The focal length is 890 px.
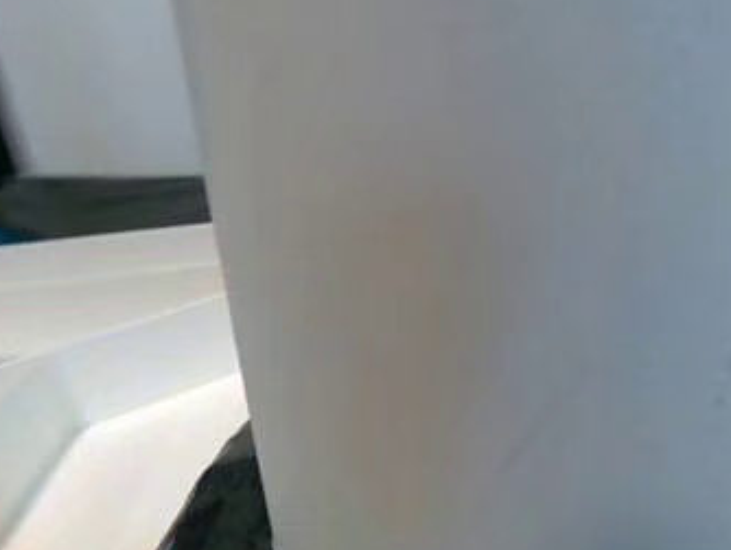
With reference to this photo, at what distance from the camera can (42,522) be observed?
0.854ft

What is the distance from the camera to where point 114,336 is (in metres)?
0.321

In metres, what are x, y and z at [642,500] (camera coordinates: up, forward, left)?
(-0.014, 0.052, -0.017)

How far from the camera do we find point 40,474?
27.9 centimetres

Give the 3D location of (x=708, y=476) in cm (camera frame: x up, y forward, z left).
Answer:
(-1.2, 5.3, -2.1)

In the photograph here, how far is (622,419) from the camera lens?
0.052m

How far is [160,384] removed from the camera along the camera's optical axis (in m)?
0.318

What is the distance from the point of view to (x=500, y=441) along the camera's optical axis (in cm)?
5.2

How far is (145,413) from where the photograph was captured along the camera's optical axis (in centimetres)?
31.2

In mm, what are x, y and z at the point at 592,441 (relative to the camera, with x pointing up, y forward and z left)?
(-10, 52, -13)

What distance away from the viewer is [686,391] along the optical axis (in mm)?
52

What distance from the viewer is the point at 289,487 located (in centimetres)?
5.9
